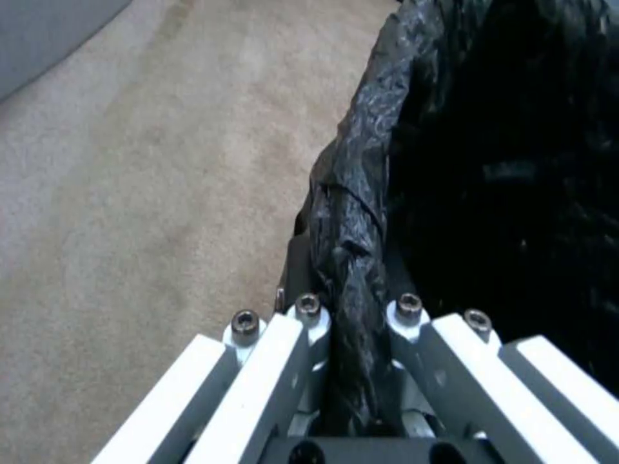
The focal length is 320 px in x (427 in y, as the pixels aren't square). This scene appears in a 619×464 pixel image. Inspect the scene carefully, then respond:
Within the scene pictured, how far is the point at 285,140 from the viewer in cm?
66.1

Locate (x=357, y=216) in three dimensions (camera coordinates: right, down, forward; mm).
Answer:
(16, -4, 106)

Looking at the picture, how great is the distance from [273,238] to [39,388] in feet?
1.059

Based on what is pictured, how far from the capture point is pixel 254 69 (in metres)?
0.754

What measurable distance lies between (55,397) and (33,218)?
0.195m

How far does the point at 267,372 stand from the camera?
0.073 metres

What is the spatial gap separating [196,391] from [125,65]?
701 mm

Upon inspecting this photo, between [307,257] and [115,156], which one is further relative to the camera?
[115,156]

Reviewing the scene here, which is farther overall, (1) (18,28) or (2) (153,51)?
(2) (153,51)

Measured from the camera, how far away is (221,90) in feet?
2.214

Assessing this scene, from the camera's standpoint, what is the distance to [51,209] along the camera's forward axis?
0.431 m

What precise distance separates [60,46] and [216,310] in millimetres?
469

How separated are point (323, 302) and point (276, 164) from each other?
1.745 feet

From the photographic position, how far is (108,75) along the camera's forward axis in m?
0.590

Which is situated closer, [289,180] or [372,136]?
[372,136]

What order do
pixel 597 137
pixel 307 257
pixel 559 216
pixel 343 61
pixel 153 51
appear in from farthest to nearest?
1. pixel 343 61
2. pixel 153 51
3. pixel 559 216
4. pixel 597 137
5. pixel 307 257

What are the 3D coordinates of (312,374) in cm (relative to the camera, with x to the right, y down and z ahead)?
(0.0, 3.2, 9.4)

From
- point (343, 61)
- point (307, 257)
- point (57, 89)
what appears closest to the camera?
point (307, 257)

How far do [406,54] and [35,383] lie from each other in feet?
1.414

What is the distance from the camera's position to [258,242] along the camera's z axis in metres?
0.514

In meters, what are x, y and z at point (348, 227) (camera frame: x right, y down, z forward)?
(0.012, -0.001, 0.104)

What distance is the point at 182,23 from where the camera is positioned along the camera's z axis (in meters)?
0.755

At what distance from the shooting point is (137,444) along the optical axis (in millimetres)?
60
